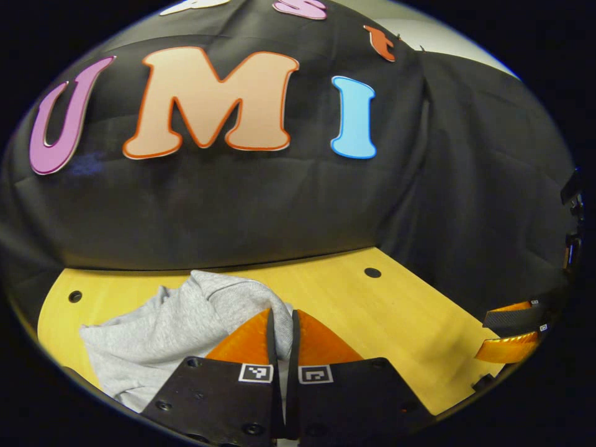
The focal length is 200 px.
The distance between the lens and point <139, 303> is 28.8 centimetres.
Relative to the camera, point <211, 130> sits at a depth of 30.3 centimetres.
The depth of point <428, 151> is 51.4 centimetres.
As for point <330, 281> and point <354, 243>, the farther away is point <354, 243>.
The distance between the lens and point <149, 302> is 28.7 centimetres.
The range from the camera to point <371, 303> is 39.8 centimetres.
